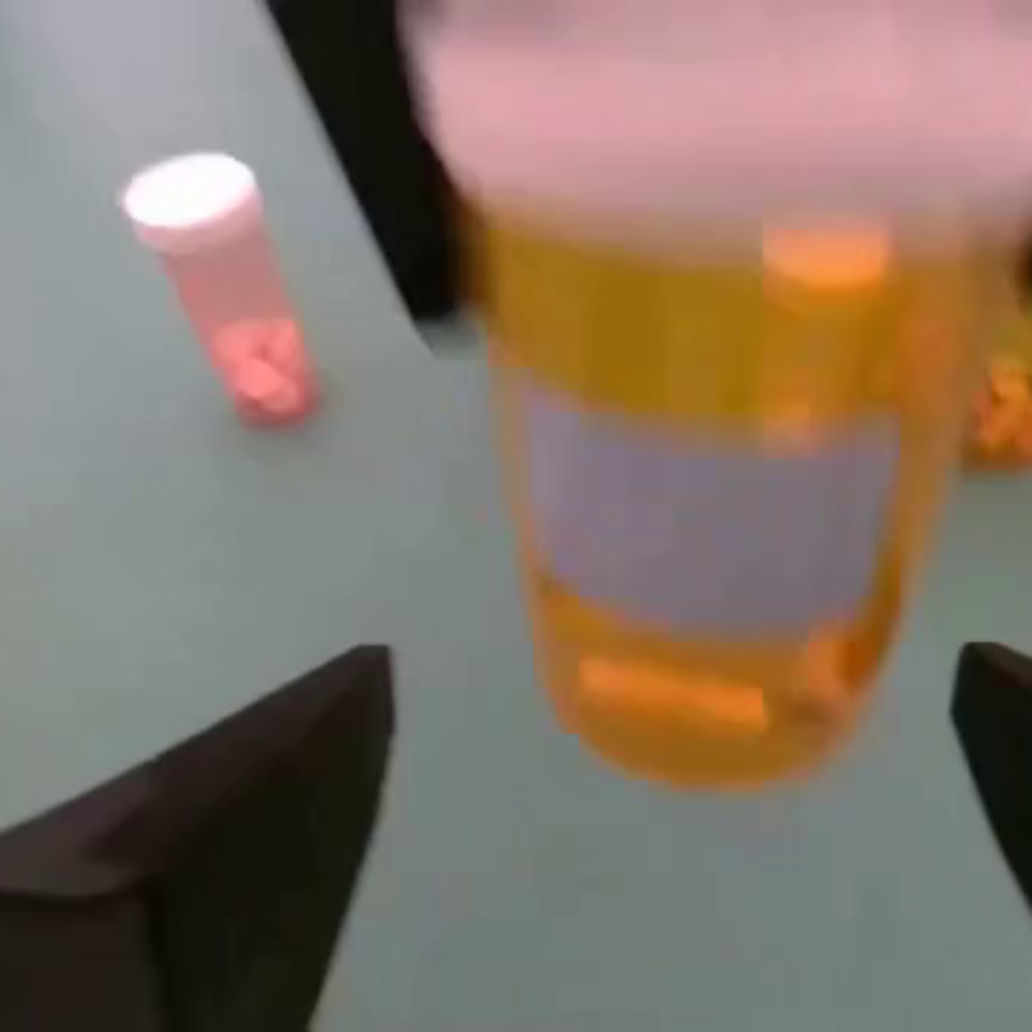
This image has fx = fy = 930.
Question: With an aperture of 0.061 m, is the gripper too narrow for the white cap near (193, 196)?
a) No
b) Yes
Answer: a

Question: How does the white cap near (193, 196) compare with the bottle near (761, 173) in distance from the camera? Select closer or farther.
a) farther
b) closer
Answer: a

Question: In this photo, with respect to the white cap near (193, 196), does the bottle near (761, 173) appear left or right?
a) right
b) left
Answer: a

